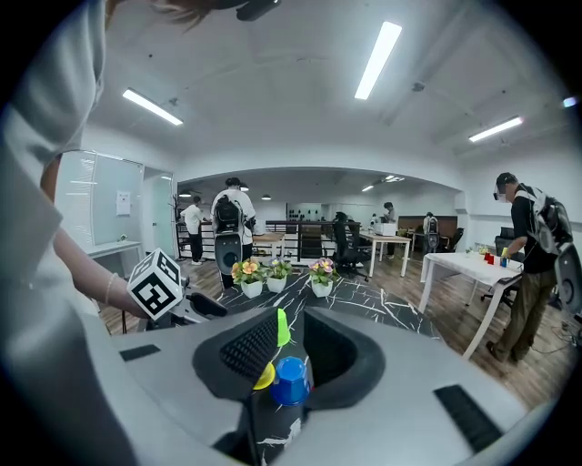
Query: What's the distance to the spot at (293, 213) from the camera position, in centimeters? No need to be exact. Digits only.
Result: 467
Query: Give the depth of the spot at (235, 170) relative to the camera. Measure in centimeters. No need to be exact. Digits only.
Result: 261
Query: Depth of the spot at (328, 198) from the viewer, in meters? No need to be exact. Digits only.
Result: 4.45
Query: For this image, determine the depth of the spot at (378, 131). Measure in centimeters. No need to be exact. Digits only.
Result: 217
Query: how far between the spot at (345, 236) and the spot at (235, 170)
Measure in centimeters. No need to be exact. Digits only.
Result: 252
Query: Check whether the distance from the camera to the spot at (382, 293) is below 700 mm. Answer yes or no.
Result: Yes.
